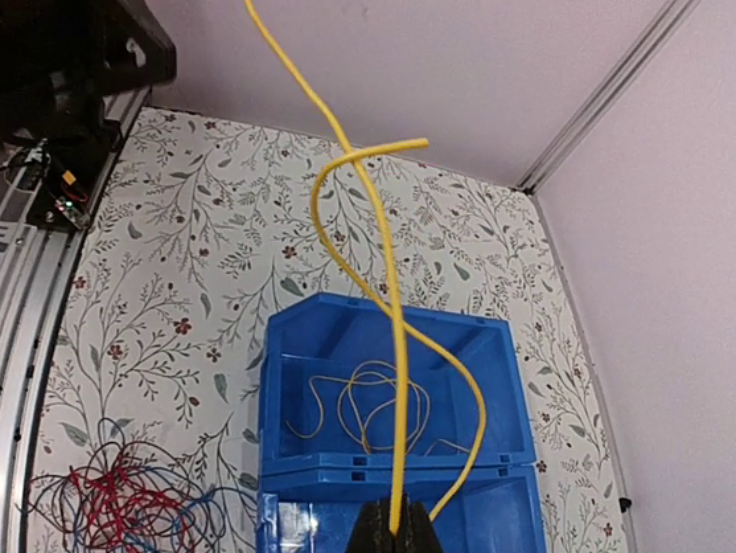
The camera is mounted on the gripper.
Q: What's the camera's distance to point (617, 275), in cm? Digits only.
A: 63.9
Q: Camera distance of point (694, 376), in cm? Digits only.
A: 47.7
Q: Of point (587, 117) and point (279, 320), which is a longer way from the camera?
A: point (587, 117)
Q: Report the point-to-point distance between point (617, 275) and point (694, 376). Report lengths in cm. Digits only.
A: 21.3
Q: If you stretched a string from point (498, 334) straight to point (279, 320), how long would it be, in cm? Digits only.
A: 22.0
